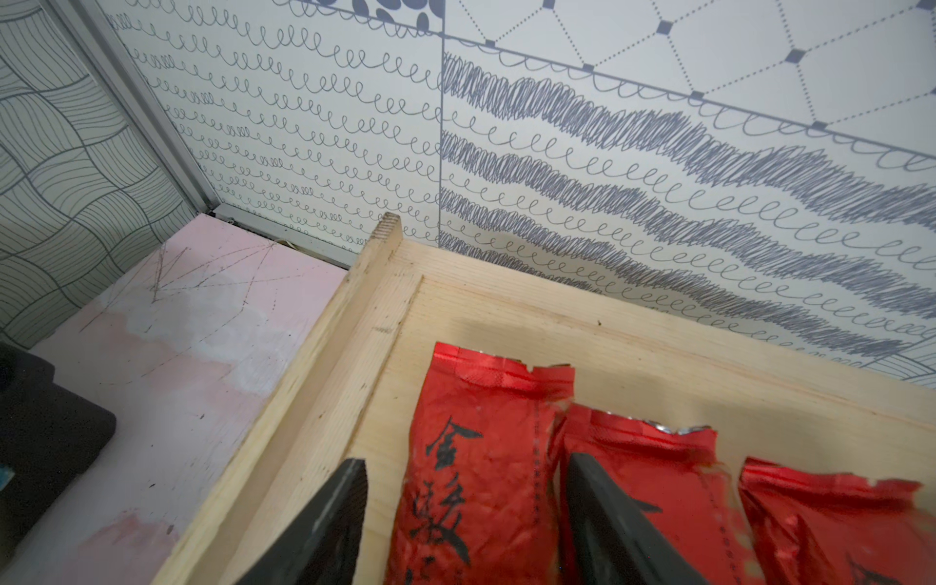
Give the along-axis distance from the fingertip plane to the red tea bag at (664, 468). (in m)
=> 0.008 m
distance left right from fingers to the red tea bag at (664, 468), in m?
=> 0.064 m to the right
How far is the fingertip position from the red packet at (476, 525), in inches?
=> 0.5 in
